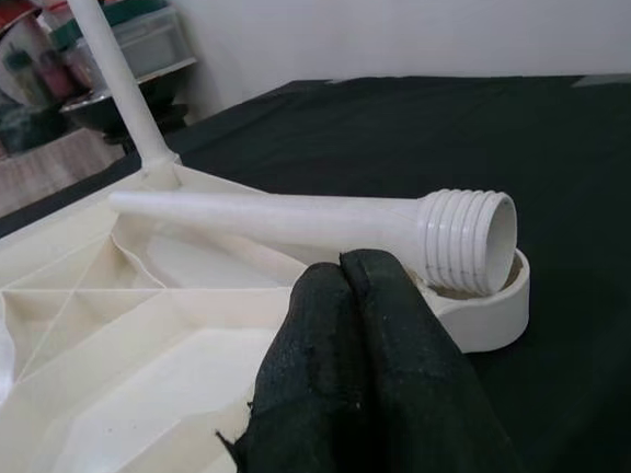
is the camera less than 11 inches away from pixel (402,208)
yep

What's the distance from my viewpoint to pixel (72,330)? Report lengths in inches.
~12 inches

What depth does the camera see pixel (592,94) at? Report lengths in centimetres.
~47 centimetres

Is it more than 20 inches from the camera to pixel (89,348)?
nope

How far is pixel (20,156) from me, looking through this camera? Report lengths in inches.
~50 inches

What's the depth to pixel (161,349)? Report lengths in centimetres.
~28 centimetres

